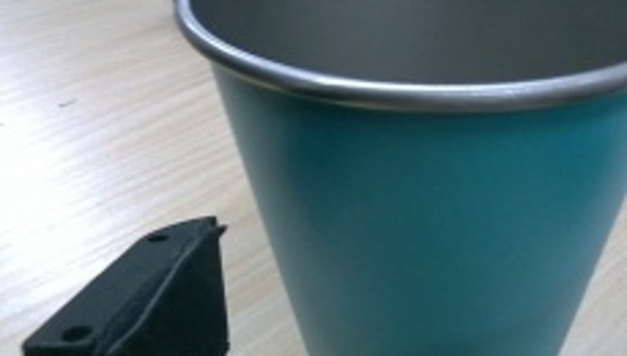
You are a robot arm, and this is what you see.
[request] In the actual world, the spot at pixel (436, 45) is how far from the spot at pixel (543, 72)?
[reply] About 0.028 m
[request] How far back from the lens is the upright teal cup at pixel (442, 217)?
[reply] About 0.087 m
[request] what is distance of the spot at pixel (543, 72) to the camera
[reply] About 0.133 m
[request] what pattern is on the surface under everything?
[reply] light wood grain streaks
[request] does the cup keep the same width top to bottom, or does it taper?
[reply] It tapers, getting narrower toward the bottom.
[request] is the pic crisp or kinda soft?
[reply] It's fairly soft, with little fine detail.
